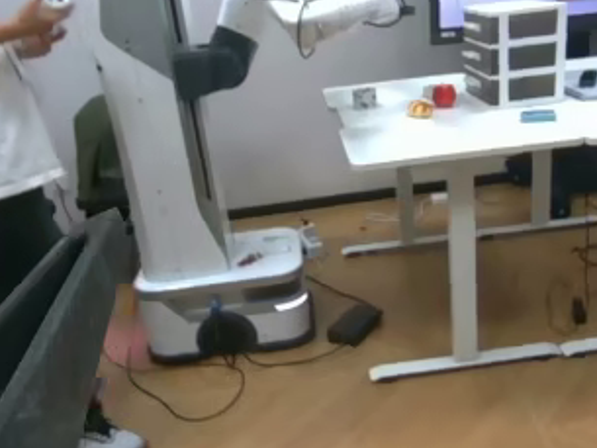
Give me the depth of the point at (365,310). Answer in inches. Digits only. 87.2
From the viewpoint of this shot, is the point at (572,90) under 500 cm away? Yes.
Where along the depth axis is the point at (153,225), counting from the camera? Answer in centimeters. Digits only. 204.2
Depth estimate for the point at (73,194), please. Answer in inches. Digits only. 129.5
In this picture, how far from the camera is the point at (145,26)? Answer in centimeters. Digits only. 182.9
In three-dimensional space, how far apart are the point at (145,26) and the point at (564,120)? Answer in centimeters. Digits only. 120.1
